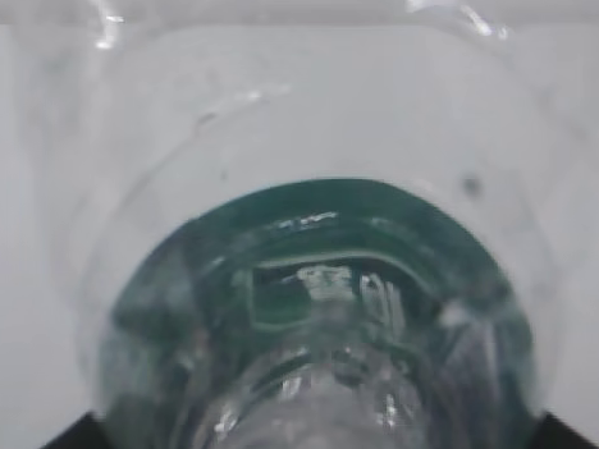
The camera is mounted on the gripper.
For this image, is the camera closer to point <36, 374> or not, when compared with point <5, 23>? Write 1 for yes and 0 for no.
1

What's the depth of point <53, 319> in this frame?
~7.5 inches.

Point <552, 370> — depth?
~6.6 inches.

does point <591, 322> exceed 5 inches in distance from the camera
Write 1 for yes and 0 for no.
1

